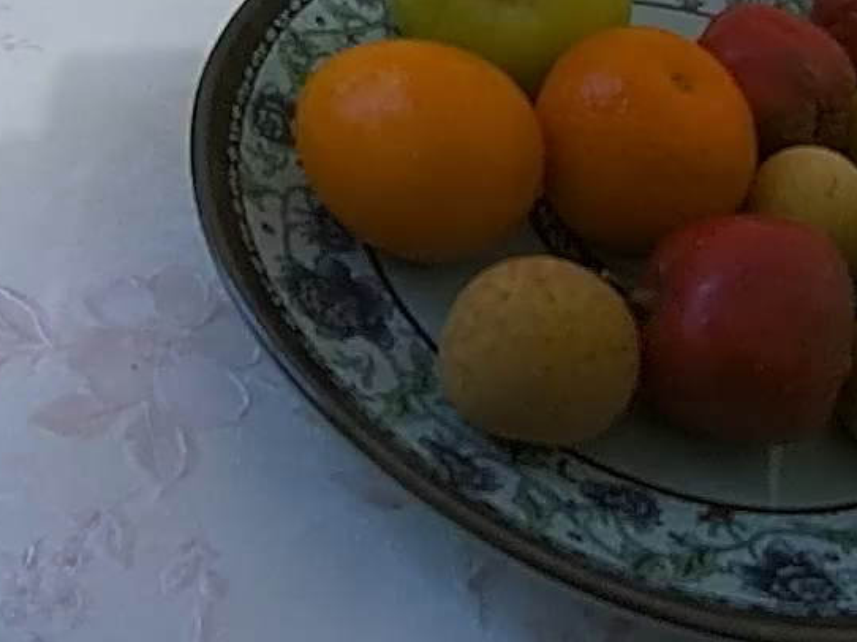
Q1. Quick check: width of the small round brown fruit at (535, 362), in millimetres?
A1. 25mm

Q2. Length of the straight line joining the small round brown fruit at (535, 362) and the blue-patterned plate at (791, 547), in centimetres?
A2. 4.3cm

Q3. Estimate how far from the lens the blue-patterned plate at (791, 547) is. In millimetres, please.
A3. 114mm

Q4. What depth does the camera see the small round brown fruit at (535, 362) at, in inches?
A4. 4.5in

